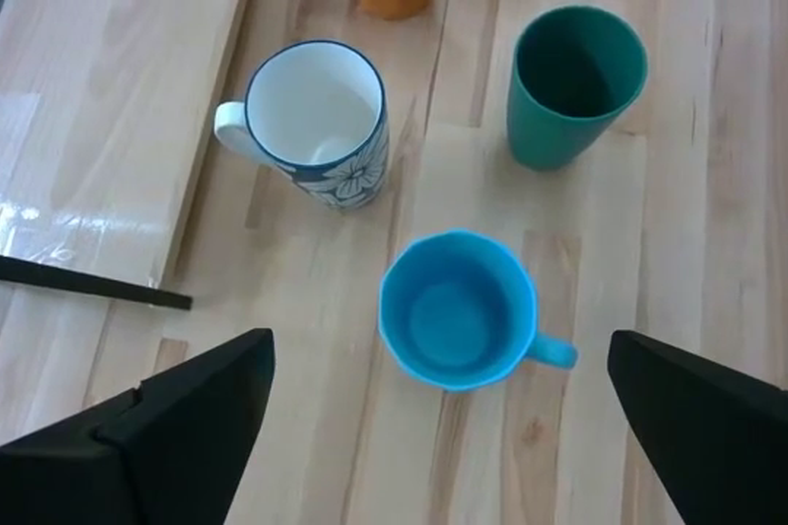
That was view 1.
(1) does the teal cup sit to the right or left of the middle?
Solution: right
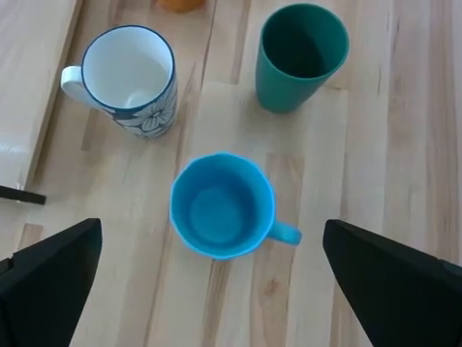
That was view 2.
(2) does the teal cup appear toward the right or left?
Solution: right
